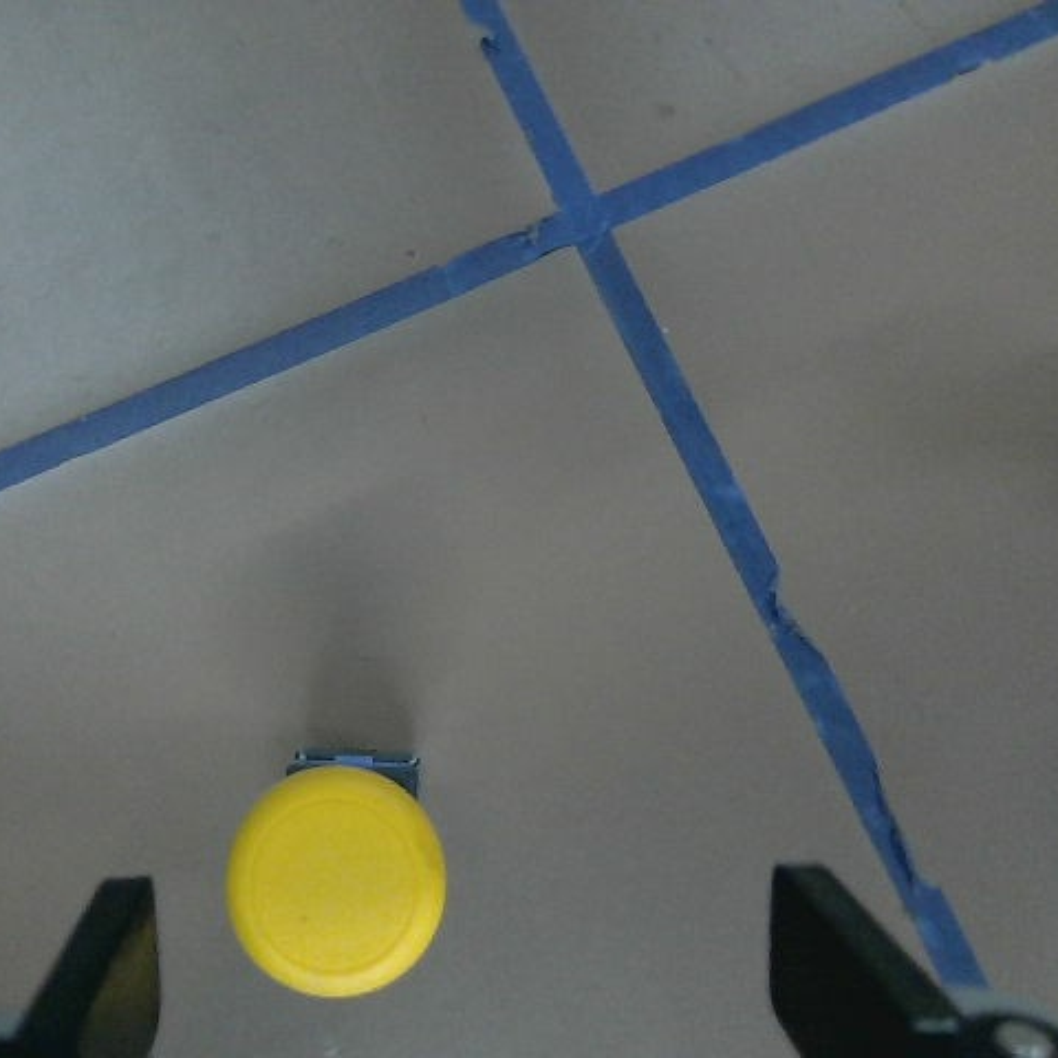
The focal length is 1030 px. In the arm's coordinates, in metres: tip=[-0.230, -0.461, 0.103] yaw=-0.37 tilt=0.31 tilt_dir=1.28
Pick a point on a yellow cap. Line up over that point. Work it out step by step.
Yellow cap: pixel (336, 887)
Where the gripper would land: (452, 877)
Gap right in the picture ≈ -0.021 m
Gap up in the picture ≈ -0.001 m
Picture right, in the arm's axes = (cos(yaw), sin(yaw)) = (cos(-0.37), sin(-0.37)) = (0.932, -0.362)
Picture up, in the arm's axes = (-sin(yaw), cos(yaw)) = (0.362, 0.932)
Move = gap right * picture right + gap up * picture up = -0.021 * (0.932, -0.362) + (-0.001) * (0.362, 0.932) = (-0.020, 0.007) m
New position = tip + move = (-0.230, -0.461) + (-0.020, 0.007) = (-0.250, -0.454) m
Length of the move = sqrt((-0.020)^2 + 0.007^2) = 0.021 m
Already lined up (within 0.02 m)? 0.021 >= 0.02, so no
